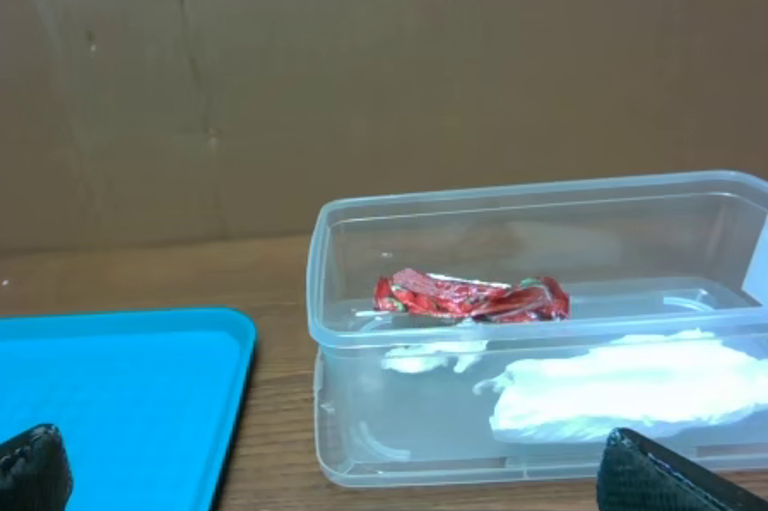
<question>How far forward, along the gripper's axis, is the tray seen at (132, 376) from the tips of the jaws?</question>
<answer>About 27.4 cm, forward only.</answer>
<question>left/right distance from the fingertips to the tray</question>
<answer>Close to 15.3 cm to the left.</answer>
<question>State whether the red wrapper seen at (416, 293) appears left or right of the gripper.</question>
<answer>From what I can see, right.</answer>
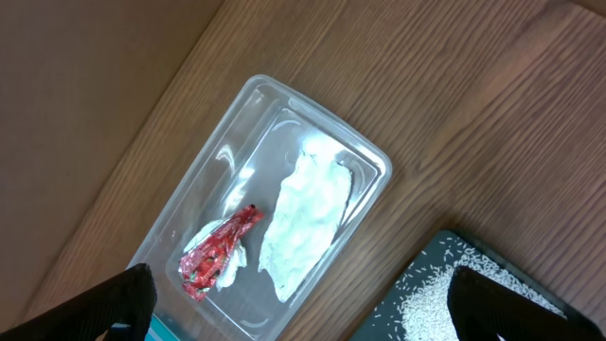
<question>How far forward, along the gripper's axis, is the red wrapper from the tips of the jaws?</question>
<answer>About 24.0 cm, forward only.</answer>
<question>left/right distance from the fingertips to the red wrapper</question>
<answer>Close to 12.9 cm to the left.</answer>
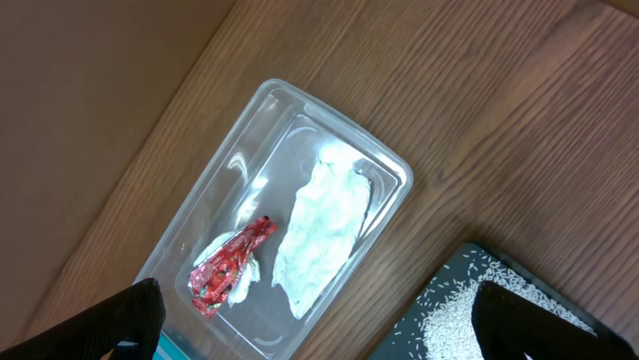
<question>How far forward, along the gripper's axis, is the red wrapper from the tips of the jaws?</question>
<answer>About 24.1 cm, forward only.</answer>
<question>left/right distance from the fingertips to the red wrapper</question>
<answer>Close to 12.9 cm to the left.</answer>
